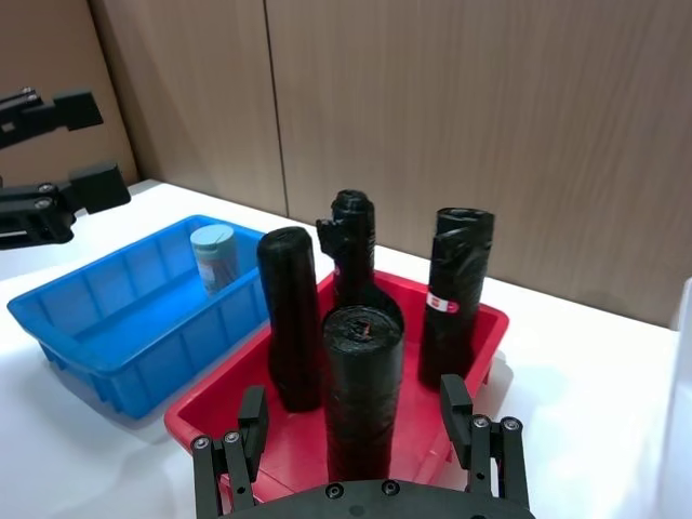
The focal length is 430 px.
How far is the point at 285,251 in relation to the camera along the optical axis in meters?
0.30

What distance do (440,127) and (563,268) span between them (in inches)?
8.64

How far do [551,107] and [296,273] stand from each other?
0.32 metres

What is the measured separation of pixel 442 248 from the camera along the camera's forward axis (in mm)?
330

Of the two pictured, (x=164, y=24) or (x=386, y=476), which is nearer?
(x=386, y=476)

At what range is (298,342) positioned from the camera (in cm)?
33.3

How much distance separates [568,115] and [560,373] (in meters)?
0.26

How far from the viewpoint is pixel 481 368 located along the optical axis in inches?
12.74

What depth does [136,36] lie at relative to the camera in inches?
27.53

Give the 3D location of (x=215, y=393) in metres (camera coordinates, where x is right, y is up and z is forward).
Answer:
(-0.096, -0.100, 0.318)

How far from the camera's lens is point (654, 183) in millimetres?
406

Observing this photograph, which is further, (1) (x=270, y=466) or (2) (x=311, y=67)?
(2) (x=311, y=67)

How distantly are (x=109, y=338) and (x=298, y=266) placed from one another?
286mm

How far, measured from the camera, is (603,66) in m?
0.39

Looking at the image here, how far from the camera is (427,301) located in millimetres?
363

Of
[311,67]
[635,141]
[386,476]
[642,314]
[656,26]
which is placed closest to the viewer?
[386,476]

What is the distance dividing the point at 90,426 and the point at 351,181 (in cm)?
42.1

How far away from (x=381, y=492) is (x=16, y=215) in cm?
16.0

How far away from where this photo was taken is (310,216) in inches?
26.88

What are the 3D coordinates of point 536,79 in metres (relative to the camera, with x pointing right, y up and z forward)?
(0.192, 0.180, 0.422)

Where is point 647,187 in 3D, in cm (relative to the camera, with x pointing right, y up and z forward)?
(29.5, 7.1, 41.1)

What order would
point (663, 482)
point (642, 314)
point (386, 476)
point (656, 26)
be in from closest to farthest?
point (386, 476)
point (663, 482)
point (656, 26)
point (642, 314)

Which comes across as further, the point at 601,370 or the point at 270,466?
the point at 601,370
